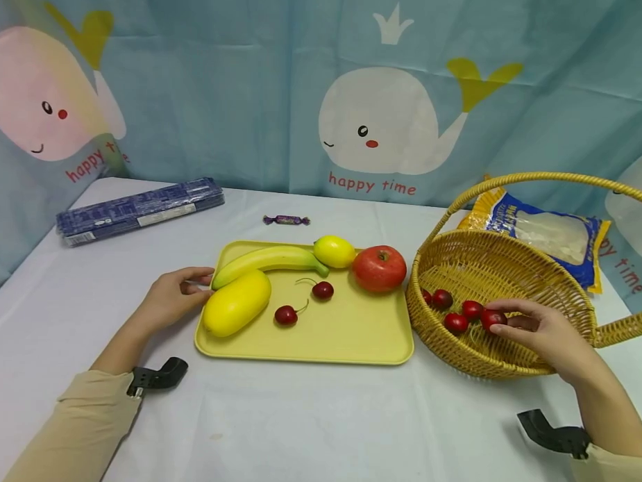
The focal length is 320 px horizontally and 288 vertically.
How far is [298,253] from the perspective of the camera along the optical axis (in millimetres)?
520

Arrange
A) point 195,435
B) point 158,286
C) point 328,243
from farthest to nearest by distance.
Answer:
point 328,243, point 158,286, point 195,435

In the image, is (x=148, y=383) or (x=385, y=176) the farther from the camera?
(x=385, y=176)

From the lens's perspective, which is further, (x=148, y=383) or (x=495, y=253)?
(x=495, y=253)

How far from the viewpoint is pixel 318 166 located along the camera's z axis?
64.8cm

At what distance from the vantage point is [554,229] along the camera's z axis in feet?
1.939

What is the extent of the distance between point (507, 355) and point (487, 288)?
4.87 inches

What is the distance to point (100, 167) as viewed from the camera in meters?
0.659

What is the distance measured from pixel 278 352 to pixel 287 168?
39.1 cm

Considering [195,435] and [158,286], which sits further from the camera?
[158,286]

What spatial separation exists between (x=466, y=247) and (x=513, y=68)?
1.034 feet

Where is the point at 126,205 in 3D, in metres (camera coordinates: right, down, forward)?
(-0.337, -0.068, 0.561)

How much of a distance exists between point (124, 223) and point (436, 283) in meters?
0.540

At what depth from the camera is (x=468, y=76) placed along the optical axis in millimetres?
482

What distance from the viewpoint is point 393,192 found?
68.0 cm

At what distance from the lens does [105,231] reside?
53.7cm

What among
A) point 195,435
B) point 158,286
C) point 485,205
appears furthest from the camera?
point 485,205

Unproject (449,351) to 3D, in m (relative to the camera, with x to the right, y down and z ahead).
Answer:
(0.172, 0.164, 0.433)

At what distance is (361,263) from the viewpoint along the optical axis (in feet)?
1.601

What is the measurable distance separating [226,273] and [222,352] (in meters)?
0.128

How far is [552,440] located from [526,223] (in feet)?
1.292

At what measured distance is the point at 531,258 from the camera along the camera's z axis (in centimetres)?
52.8

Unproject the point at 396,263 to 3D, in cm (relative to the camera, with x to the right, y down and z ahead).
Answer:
(11.5, 3.8, 48.8)
